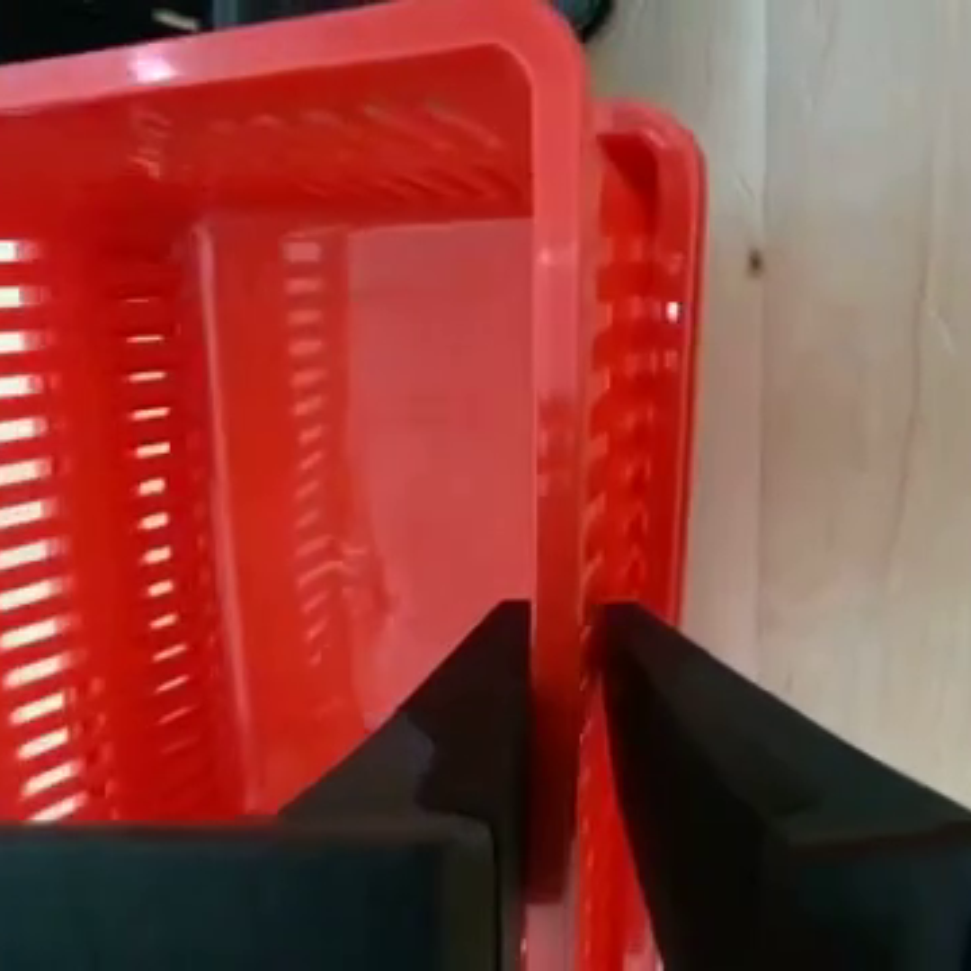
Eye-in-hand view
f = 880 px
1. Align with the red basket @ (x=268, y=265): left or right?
left
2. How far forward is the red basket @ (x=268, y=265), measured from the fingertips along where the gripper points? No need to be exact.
3 in
